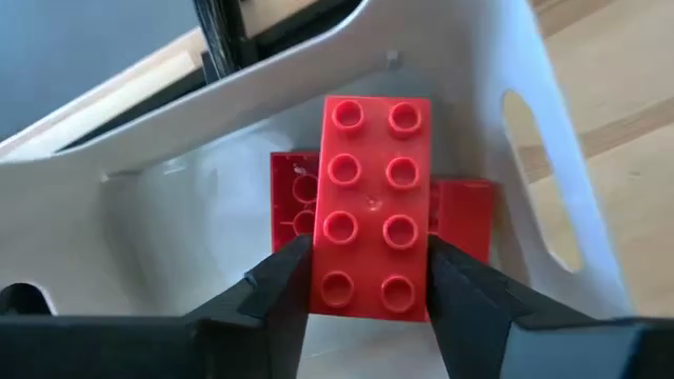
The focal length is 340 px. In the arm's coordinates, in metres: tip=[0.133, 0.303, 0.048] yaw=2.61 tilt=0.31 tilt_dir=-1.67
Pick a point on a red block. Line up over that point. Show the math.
Red block: pixel (369, 274)
Where the gripper would land: (371, 252)
Offset right in the image ≈ 0.001 m
Offset up in the image ≈ -0.003 m
Image right, in the arm's axes = (cos(yaw), sin(yaw)) = (cos(2.61), sin(2.61)) = (-0.862, 0.507)
Image up, in the arm's axes = (-sin(yaw), cos(yaw)) = (-0.507, -0.862)
Move = offset right × image right + offset up × image up = 0.001 × (-0.862, 0.507) + (-0.003) × (-0.507, -0.862) = (0.001, 0.003) m
New position = tip + move = (0.133, 0.303) + (0.001, 0.003) = (0.134, 0.306) m
Length of the move = √(0.001² + 0.003²) = 0.003 m
Lined up before moving (within 0.02 m)? 0.003 < 0.02, so yes
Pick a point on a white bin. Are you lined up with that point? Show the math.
White bin: pixel (134, 214)
Where the gripper would land: (371, 252)
Offset right in the image ≈ -0.129 m
Offset up in the image ≈ 0.003 m
Image right, in the arm's axes = (cos(yaw), sin(yaw)) = (cos(2.61), sin(2.61)) = (-0.862, 0.507)
Image up, in the arm's axes = (-sin(yaw), cos(yaw)) = (-0.507, -0.862)
Move = offset right × image right + offset up × image up = -0.129 × (-0.862, 0.507) + 0.003 × (-0.507, -0.862) = (0.110, -0.068) m
New position = tip + move = (0.133, 0.303) + (0.110, -0.068) = (0.243, 0.235) m
Length of the move = √(0.110² + (-0.068)²) = 0.129 m
Lined up (within 0.02 m)? 0.129 ≥ 0.02, so no
